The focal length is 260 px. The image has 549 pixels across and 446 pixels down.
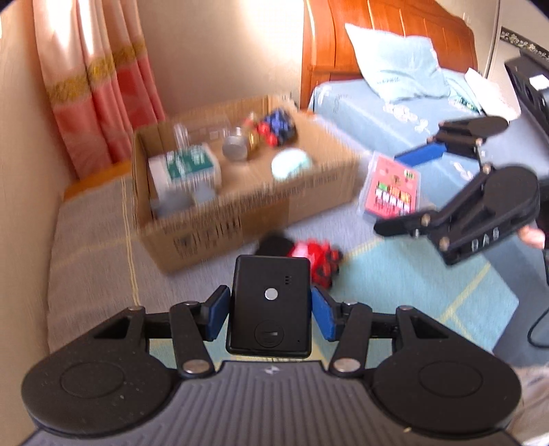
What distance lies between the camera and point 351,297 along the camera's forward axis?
24.9 cm

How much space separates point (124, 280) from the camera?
25.8 centimetres

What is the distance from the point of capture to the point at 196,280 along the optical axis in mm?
263

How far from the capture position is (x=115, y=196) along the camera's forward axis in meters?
0.349

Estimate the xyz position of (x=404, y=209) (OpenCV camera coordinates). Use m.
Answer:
(0.111, -0.018, 0.193)

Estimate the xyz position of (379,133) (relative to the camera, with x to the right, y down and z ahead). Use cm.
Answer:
(36.6, -32.6, 76.4)

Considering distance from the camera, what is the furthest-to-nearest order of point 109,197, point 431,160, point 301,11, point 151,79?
point 301,11, point 151,79, point 109,197, point 431,160

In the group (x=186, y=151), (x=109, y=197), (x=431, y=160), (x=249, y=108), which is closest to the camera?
(x=431, y=160)

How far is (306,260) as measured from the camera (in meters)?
0.161

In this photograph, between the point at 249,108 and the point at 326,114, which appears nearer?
the point at 249,108

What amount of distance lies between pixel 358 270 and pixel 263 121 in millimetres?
261

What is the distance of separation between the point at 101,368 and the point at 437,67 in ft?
5.566

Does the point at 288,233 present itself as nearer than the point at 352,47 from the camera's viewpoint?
Yes

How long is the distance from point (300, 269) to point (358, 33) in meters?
1.188

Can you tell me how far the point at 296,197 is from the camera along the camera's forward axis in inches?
10.63

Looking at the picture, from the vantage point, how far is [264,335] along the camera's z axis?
0.444 feet

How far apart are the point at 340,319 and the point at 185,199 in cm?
21.0

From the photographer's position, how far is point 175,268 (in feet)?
0.847

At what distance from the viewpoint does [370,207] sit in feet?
0.625

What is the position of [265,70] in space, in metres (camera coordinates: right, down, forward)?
(-0.023, -0.753, 1.033)

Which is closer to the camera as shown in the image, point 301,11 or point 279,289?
point 279,289

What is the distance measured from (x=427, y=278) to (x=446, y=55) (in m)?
1.747

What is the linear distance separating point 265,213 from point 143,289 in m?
0.158
